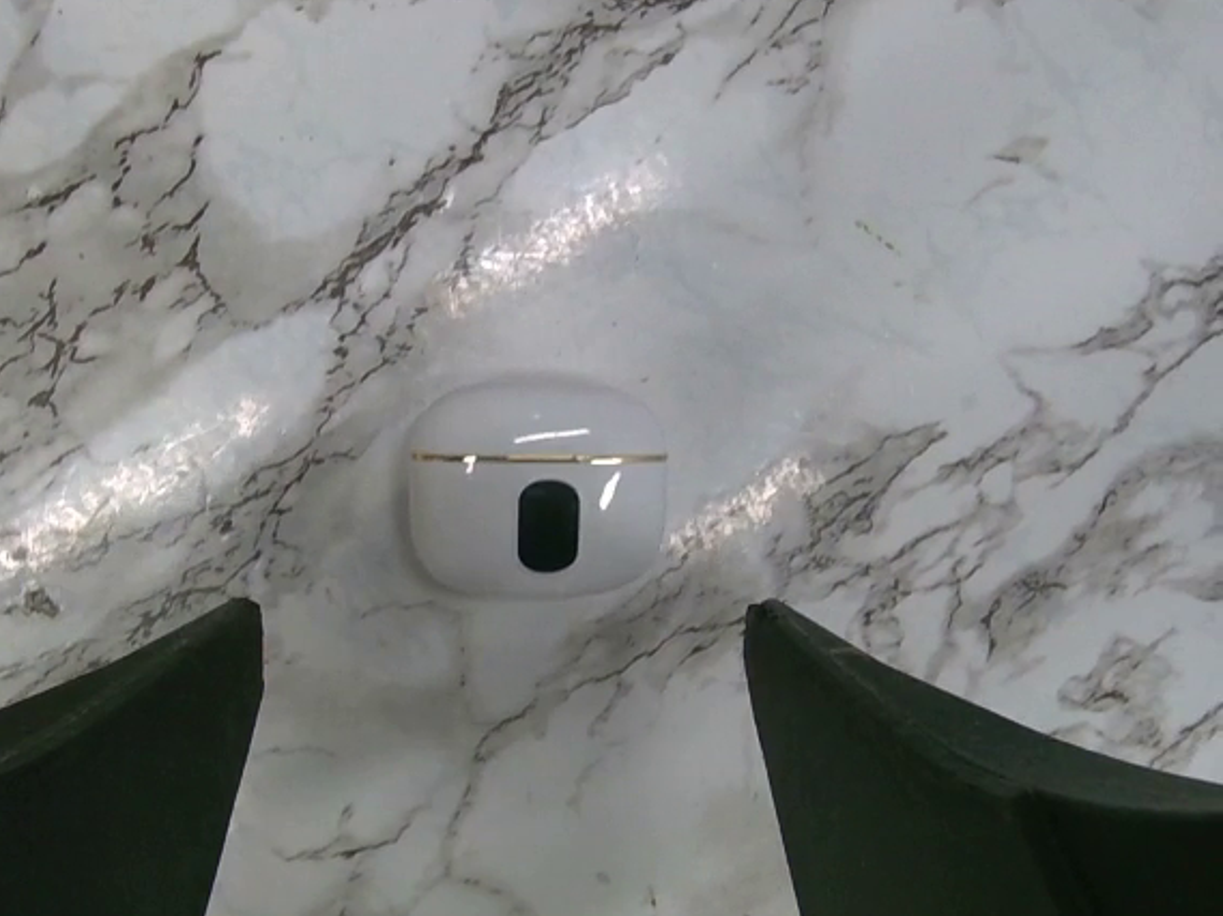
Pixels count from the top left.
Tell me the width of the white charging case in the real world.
52 mm

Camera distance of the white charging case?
165 mm

